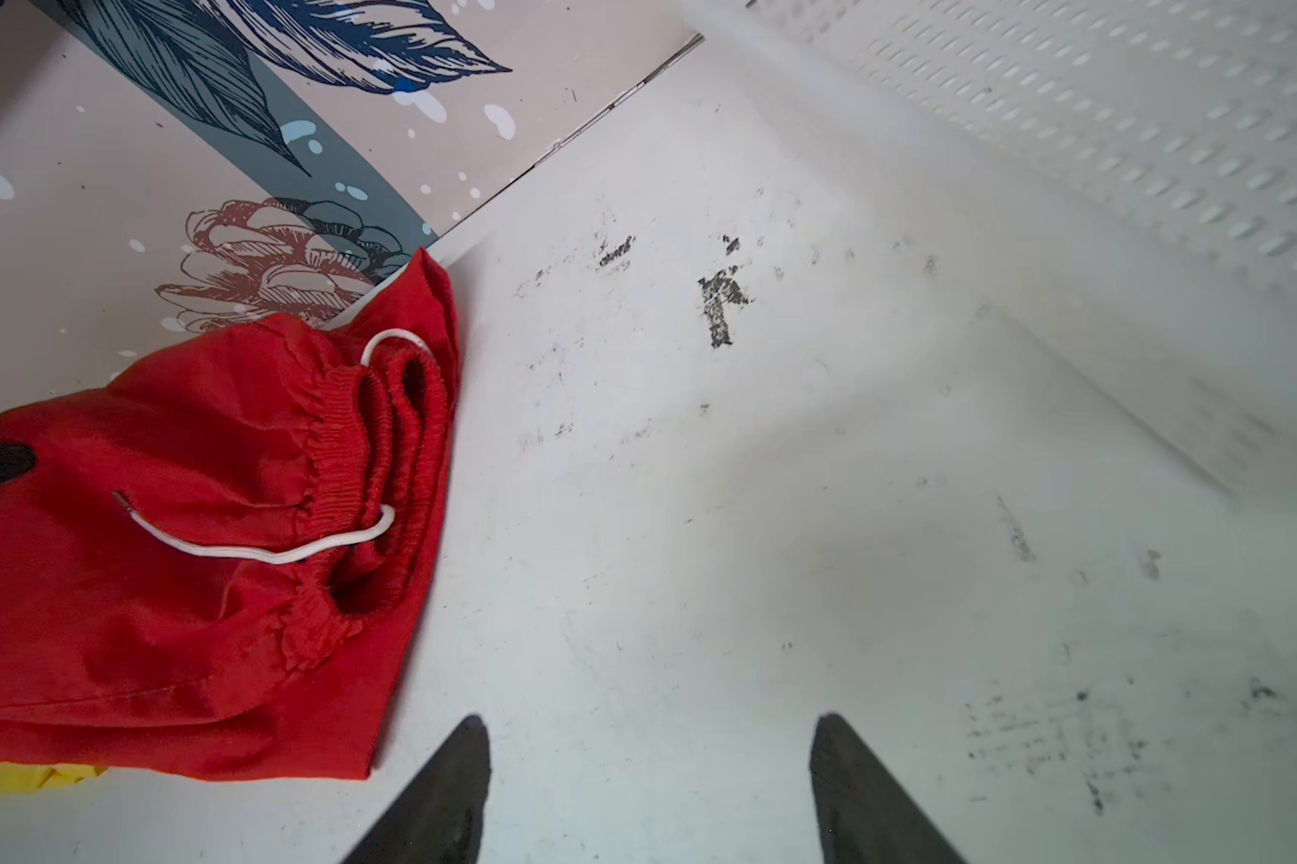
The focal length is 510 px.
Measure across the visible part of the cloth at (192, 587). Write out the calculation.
True size ≈ 25.9 cm
Edges: (192, 339), (192, 776)
Apparent size = 776 − 339 = 437 px
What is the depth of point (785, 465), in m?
0.21
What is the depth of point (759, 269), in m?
0.26
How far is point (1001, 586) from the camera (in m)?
0.16
